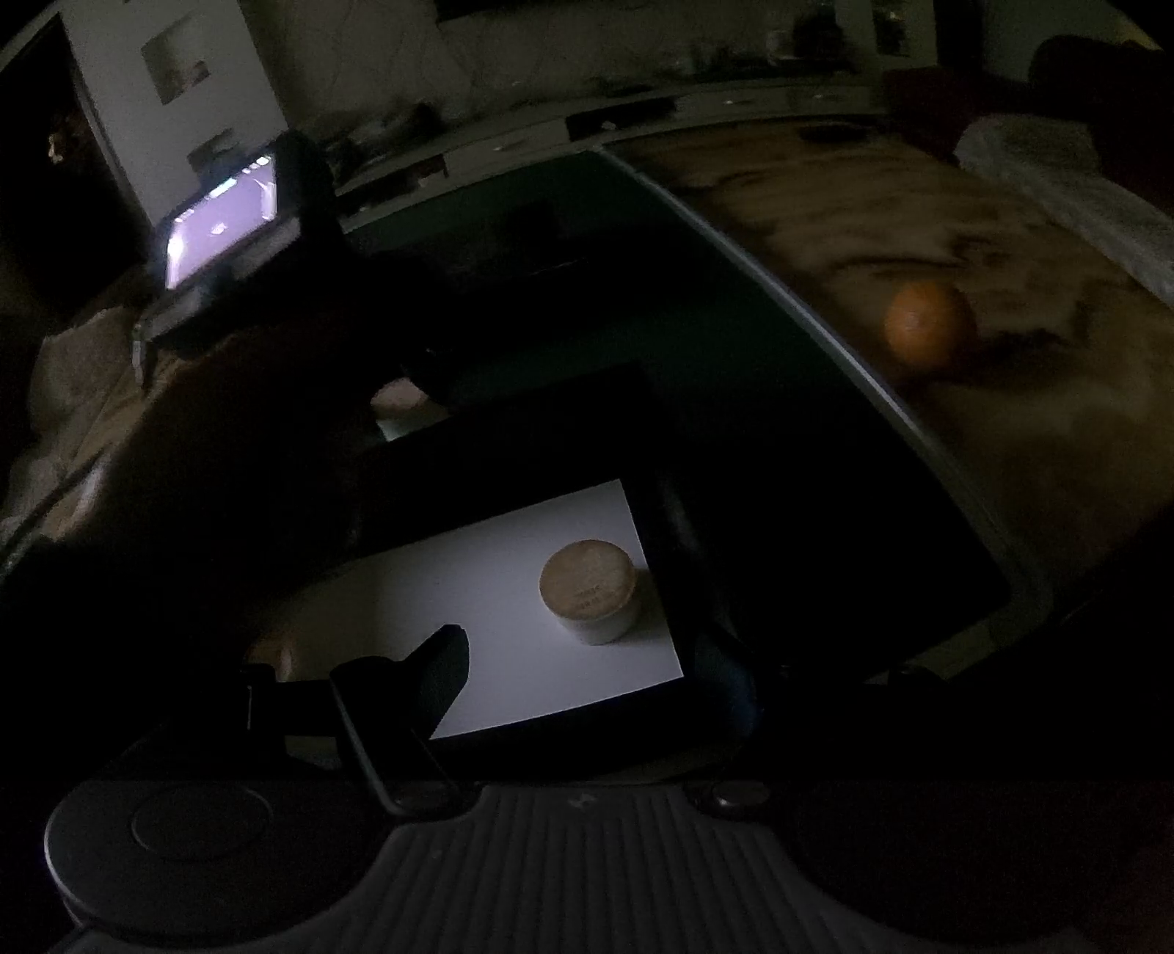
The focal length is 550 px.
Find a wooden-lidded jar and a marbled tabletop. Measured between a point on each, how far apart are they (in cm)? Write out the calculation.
Wooden-lidded jar: pixel (587, 590), depth ≈ 21.7 cm
Marbled tabletop: pixel (1026, 411), depth ≈ 26.4 cm
Gap in the image plane ≈ 30.0 cm
Depth gap = 26.4 − 21.7 = 4.7 cm
Total distance = √(gap in the image plane² + depth gap²) = √(30.0² + 4.7²) = 30.4 cm
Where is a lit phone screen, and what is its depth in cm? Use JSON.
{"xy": [221, 213], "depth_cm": 16.1}
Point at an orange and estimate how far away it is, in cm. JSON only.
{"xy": [927, 323], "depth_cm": 27.0}
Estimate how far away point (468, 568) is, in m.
0.267
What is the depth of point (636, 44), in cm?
157.3
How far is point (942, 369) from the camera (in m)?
0.284
